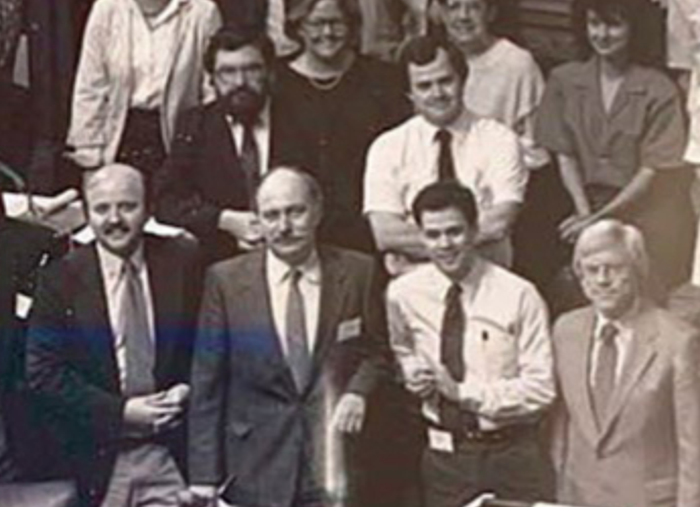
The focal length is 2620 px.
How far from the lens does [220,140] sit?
5.70m

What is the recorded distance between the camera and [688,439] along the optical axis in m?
5.38

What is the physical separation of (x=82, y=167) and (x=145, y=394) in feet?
1.73

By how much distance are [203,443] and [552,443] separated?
2.63 feet

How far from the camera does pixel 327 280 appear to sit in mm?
5628

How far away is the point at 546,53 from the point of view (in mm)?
5416

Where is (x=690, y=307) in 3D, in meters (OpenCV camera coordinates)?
(0.69, 0.11, 5.33)

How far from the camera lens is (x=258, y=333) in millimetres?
5732

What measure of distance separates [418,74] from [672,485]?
39.4 inches

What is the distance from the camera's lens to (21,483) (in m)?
5.98

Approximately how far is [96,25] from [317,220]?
673mm

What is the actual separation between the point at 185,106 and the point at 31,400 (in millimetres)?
788

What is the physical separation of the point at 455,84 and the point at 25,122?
1017 millimetres

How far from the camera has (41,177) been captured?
5888 millimetres

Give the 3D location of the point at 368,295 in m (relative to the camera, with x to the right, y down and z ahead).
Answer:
(0.04, 0.09, 5.61)

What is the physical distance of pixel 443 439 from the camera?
560 cm

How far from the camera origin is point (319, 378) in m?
5.68

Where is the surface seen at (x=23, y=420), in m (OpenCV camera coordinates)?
(-0.75, 0.38, 5.97)
